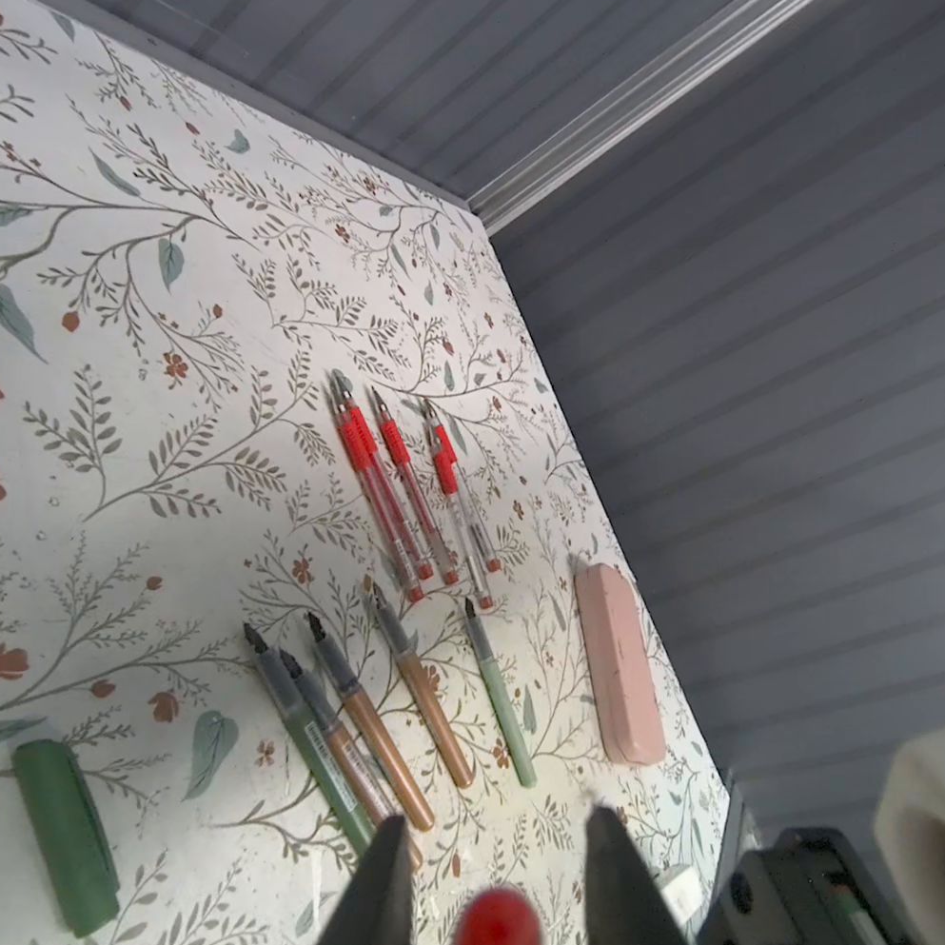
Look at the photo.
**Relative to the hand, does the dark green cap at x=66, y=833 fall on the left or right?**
left

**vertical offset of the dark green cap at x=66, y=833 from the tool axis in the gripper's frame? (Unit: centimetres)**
9.5 centimetres down

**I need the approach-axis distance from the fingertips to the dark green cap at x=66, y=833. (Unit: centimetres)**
7.0 centimetres

